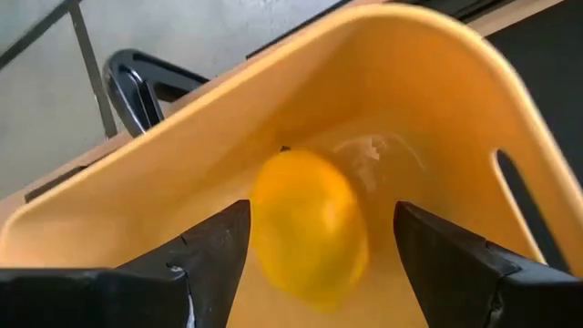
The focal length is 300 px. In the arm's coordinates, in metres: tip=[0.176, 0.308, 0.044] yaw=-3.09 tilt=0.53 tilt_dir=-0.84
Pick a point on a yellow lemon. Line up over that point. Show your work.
Yellow lemon: pixel (309, 227)
Spot straight below the gripper: (325, 216)
Offset right in the picture ≈ -0.006 m
Offset up in the picture ≈ -0.005 m
Picture right, in the arm's axes = (cos(yaw), sin(yaw)) = (cos(-3.09), sin(-3.09)) = (-0.999, -0.052)
Picture up, in the arm's axes = (-sin(yaw), cos(yaw)) = (0.052, -0.999)
Move = offset right × picture right + offset up × picture up = -0.006 × (-0.999, -0.052) + (-0.005) × (0.052, -0.999) = (0.006, 0.005) m
Target = tip + move = (0.176, 0.308) + (0.006, 0.005) = (0.182, 0.313) m
Length of the move = √(0.006² + 0.005²) = 0.008 m
Lined up before the move (within 0.02 m)? 0.008 < 0.02, so yes
